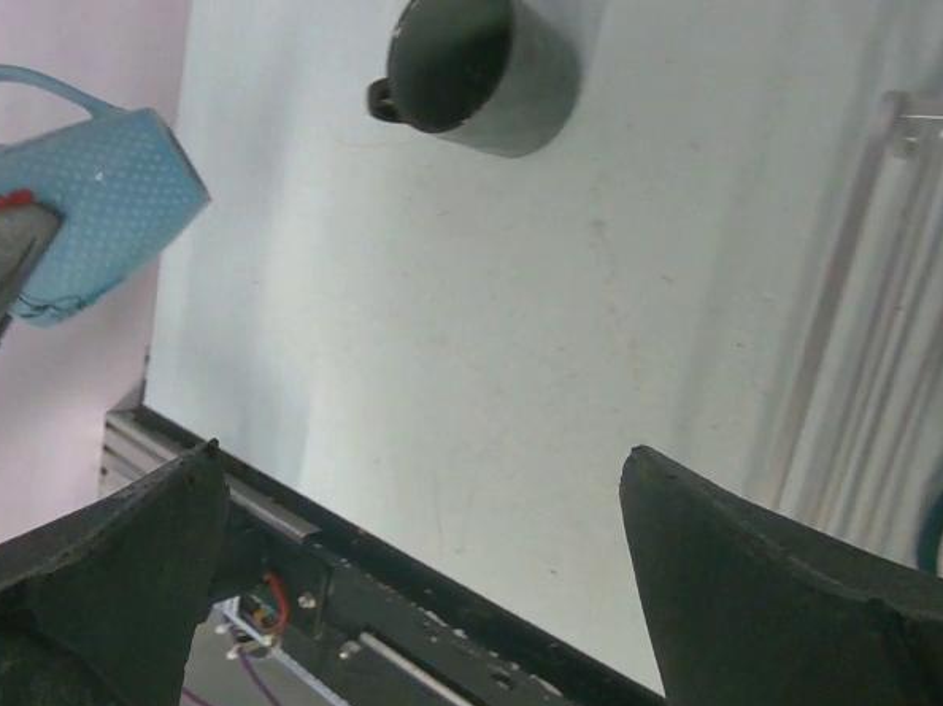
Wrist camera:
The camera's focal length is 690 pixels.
> Passing an item from the spot of the mug located at (510, 67) to the spot of the blue dotted cup located at (103, 167), which image direction does it move: left or right?
Left
> Imagine looking back at the camera from the far side of the scene. Would the mug located at (510, 67) be on your left or right compared to the blue dotted cup located at (103, 167)?
Left
